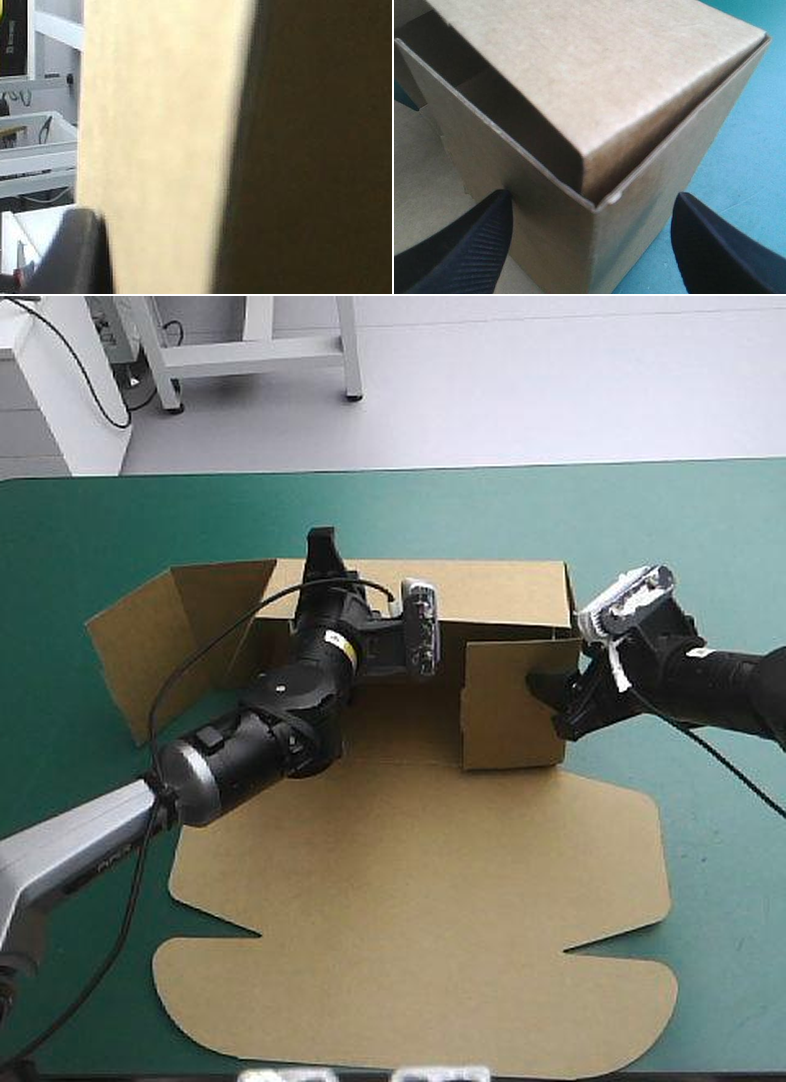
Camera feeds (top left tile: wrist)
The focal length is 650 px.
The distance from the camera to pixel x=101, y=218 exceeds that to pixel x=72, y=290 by 0.9 inches.
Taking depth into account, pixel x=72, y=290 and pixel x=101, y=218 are 0.9 inches apart.
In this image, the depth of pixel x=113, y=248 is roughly 3.9 inches.
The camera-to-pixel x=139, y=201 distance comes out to 3.4 inches.
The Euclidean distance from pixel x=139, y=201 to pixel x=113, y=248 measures 0.6 inches.
